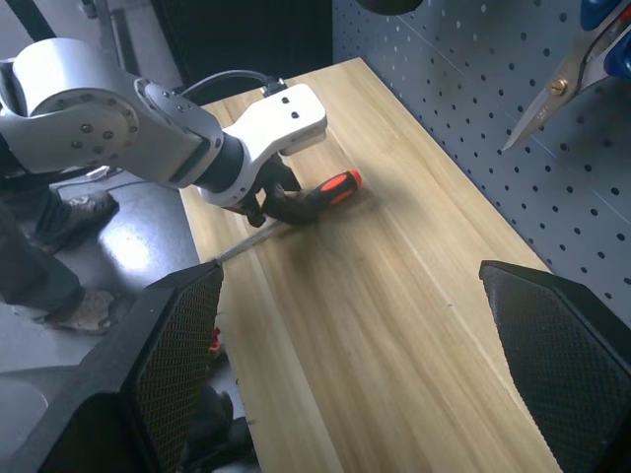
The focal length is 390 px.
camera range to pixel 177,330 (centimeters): 7
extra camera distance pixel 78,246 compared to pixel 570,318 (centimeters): 122
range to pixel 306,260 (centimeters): 39
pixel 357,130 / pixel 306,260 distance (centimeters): 19
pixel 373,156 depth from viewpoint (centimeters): 45
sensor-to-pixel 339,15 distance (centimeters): 59
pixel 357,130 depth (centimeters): 48
